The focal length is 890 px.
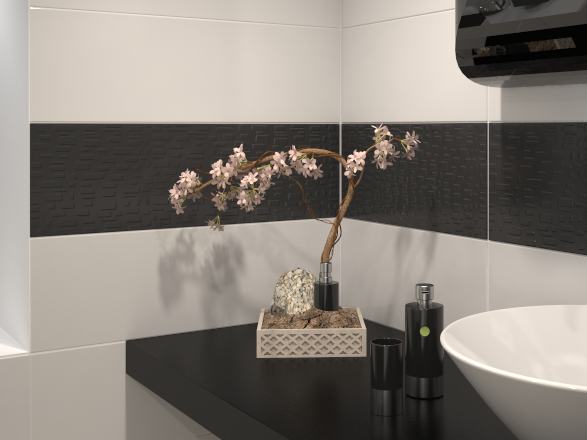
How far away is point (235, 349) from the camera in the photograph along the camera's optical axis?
88.1 inches

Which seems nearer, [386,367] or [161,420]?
[386,367]

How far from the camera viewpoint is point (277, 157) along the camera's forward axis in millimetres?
2199

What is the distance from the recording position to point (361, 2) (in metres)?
2.48

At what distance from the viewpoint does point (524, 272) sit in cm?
199

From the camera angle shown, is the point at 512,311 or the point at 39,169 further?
the point at 39,169

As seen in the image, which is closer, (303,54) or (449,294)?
(449,294)

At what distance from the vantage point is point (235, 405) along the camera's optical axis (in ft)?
5.90

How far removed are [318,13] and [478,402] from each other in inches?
49.4

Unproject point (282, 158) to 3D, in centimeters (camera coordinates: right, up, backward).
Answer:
(-3, 15, -221)

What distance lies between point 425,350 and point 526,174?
1.54 ft

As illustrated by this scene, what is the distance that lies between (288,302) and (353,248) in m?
0.40

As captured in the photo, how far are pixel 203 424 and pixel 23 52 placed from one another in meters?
1.01

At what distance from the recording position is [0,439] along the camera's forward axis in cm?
222

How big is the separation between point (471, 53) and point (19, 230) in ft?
4.00

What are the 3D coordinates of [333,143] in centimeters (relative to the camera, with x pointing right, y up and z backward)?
(12, 23, -260)

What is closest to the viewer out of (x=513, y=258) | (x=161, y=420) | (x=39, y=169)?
(x=513, y=258)

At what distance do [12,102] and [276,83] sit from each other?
0.70m

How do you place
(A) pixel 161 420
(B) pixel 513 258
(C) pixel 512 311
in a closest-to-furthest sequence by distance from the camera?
1. (C) pixel 512 311
2. (B) pixel 513 258
3. (A) pixel 161 420

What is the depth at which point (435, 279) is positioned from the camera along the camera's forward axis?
2.27 m

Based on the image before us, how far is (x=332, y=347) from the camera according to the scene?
2.15 meters

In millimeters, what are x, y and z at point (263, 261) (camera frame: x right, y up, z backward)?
(-83, -115, -2523)

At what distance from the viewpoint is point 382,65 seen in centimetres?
241
